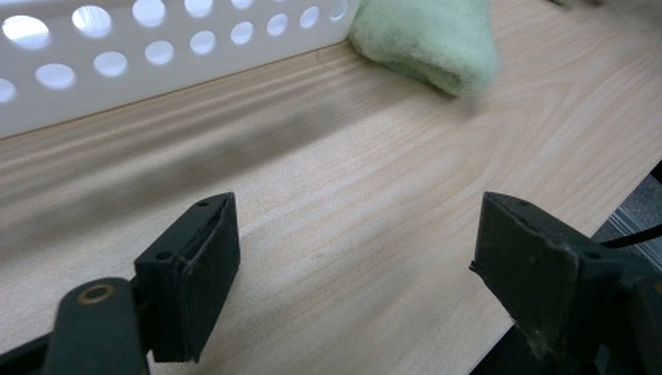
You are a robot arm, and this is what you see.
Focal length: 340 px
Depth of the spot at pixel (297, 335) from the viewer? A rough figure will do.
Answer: Around 10 cm.
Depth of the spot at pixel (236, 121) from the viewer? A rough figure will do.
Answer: Around 13 cm.
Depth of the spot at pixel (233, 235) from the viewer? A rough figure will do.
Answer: Around 9 cm.
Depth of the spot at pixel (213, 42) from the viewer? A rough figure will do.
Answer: Around 12 cm.
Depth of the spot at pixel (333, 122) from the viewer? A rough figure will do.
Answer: Around 14 cm.
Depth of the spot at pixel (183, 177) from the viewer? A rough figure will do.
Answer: Around 12 cm.
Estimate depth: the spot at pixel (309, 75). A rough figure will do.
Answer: Around 15 cm.
